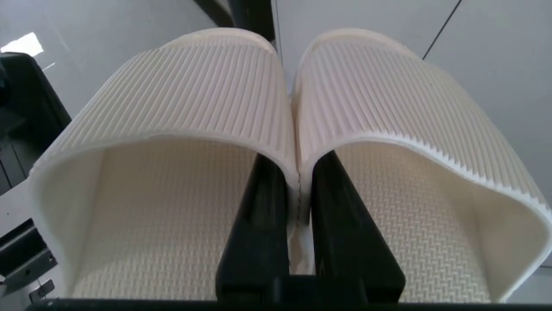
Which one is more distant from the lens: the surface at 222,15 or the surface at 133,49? surface at 133,49
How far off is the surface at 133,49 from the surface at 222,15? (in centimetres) 36.0
